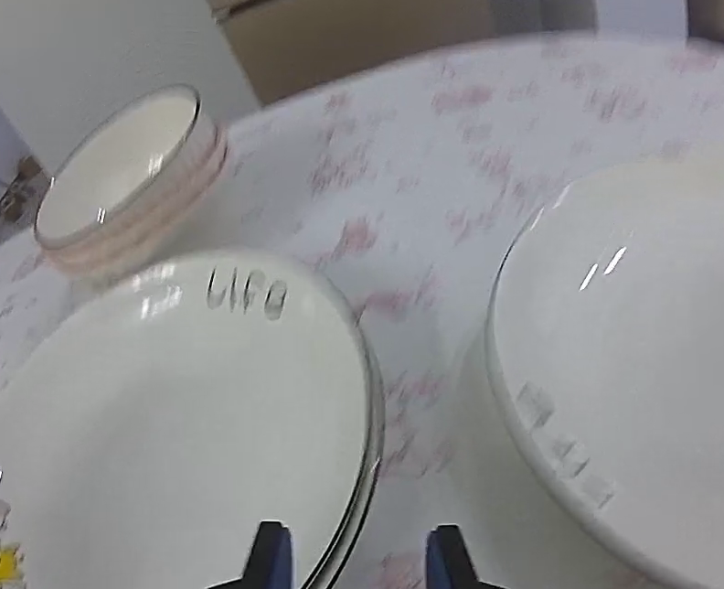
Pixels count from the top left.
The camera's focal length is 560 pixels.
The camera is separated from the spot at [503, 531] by 16.7 cm.
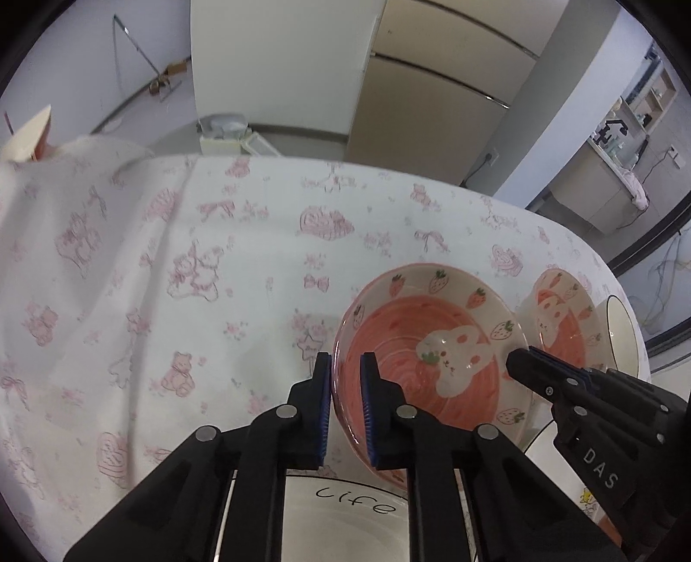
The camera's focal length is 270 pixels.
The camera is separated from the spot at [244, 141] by 107.4 cm.
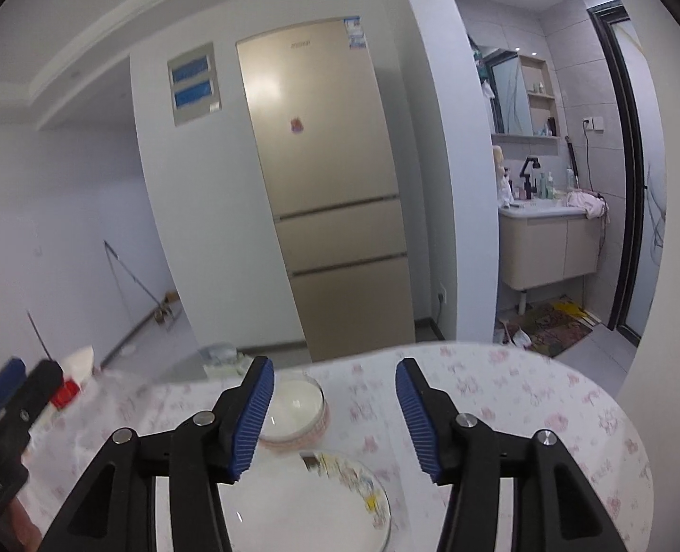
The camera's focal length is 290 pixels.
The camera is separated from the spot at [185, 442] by 6.0 cm.
